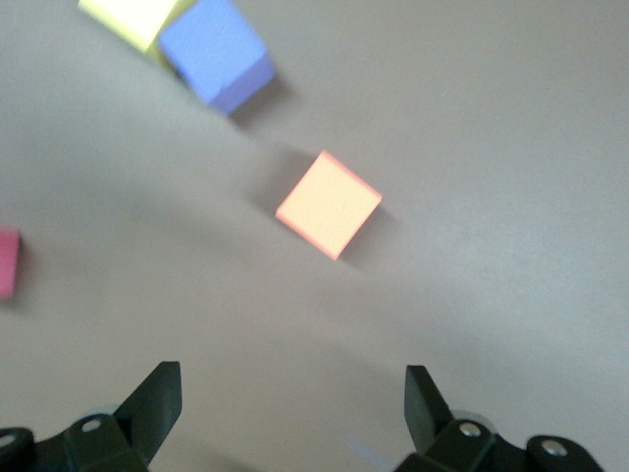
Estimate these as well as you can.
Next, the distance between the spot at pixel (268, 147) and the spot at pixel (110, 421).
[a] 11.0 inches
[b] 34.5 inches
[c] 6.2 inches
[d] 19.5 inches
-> [a]
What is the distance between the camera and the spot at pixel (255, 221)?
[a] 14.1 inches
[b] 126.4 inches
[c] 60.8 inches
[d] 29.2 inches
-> [a]
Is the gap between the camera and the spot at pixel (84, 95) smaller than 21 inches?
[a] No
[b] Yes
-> [b]
